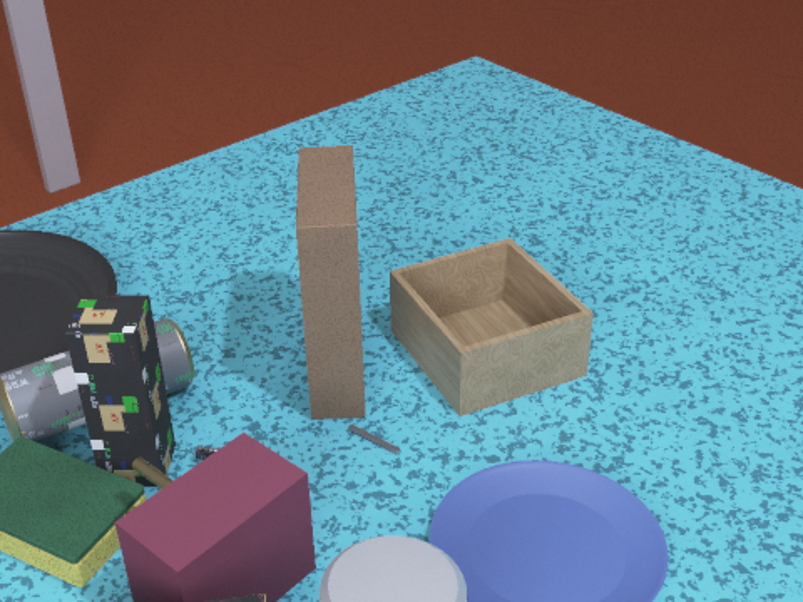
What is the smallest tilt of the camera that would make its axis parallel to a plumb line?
roughly 55°

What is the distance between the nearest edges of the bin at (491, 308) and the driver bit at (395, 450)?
roughly 0.055 m

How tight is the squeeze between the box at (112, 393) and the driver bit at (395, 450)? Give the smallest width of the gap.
roughly 0.120 m

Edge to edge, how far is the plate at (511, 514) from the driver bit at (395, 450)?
roughly 0.053 m

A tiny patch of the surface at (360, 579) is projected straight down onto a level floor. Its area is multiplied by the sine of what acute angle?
roughly 90°

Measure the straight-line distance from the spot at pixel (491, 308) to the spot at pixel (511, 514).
roughly 0.222 m

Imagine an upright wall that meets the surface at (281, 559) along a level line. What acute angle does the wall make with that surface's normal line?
roughly 90°

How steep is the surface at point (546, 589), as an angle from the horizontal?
roughly 0°

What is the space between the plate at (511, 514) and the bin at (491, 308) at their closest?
roughly 0.062 m

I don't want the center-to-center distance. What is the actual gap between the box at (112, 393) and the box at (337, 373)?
roughly 0.096 m

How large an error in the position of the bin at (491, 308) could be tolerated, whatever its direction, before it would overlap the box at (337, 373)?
roughly 0.023 m

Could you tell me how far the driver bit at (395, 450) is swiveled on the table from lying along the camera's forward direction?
roughly 53°

